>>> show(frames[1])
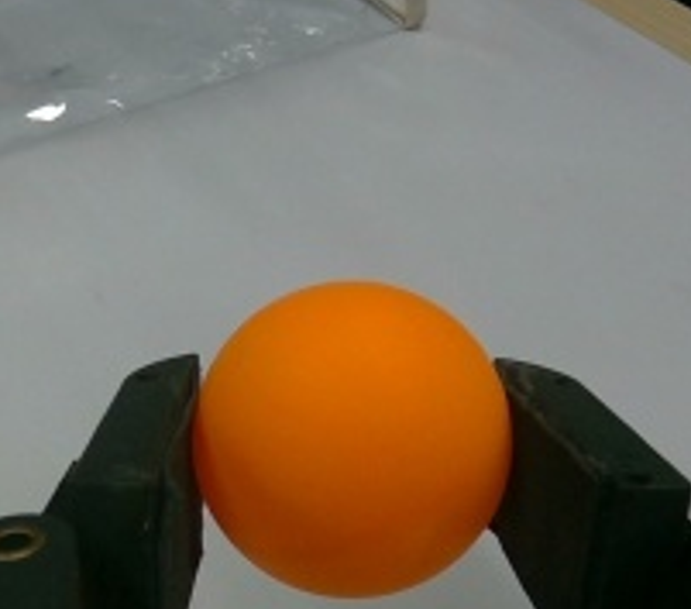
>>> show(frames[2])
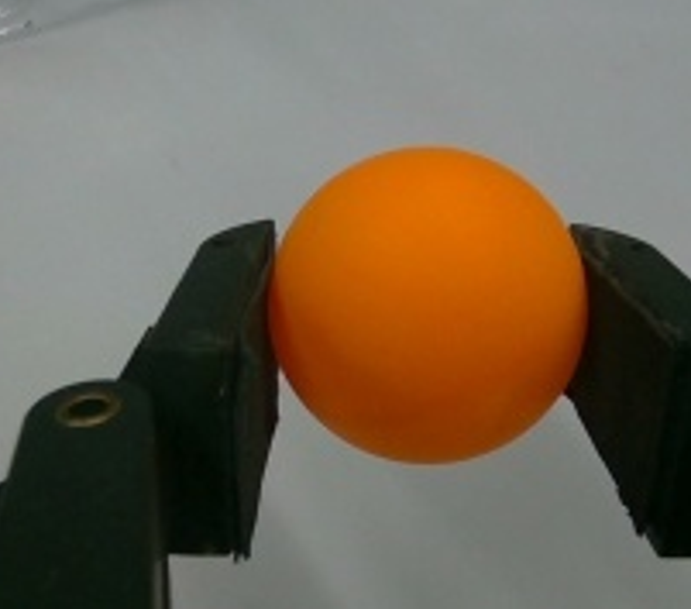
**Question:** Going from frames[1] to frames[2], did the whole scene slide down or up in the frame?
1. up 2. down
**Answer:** 1.

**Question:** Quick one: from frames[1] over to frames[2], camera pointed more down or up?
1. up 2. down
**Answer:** 2.

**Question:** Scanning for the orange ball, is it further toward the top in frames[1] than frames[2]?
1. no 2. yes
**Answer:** 1.

